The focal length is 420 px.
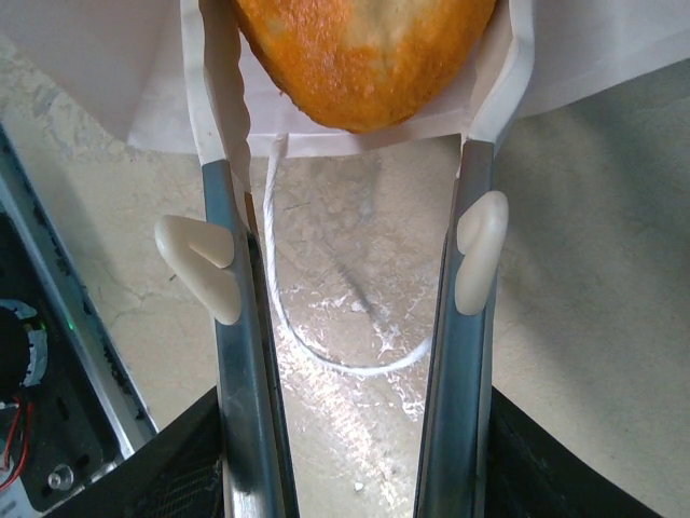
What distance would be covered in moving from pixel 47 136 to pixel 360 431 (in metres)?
0.290

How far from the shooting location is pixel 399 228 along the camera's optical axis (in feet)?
0.695

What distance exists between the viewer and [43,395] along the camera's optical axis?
0.270 metres

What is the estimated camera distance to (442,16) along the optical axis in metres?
0.103

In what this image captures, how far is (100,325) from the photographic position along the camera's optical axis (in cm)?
27.1

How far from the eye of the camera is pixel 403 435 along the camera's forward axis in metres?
0.204

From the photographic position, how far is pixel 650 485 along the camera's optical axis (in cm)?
17.2

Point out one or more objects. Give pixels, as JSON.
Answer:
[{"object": "white cord handle", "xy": [355, 369]}]

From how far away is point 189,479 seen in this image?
71 millimetres

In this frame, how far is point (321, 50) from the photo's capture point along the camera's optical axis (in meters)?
0.106

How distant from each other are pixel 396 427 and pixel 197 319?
0.126 metres

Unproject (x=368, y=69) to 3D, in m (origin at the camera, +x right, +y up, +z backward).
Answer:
(0.006, 0.047, -0.106)

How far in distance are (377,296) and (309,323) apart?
0.130ft

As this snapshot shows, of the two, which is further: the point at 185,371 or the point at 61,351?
the point at 61,351

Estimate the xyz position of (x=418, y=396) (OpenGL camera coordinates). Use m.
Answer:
(0.035, -0.067, -0.203)

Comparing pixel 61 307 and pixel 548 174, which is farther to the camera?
pixel 61 307

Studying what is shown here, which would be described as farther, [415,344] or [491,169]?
[415,344]

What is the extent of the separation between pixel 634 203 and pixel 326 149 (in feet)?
0.480
